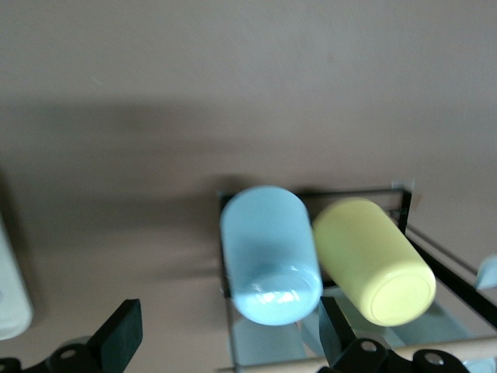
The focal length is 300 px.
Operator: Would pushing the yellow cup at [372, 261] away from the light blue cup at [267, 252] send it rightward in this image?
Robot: yes
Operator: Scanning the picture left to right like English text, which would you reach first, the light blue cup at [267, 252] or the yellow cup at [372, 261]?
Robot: the light blue cup
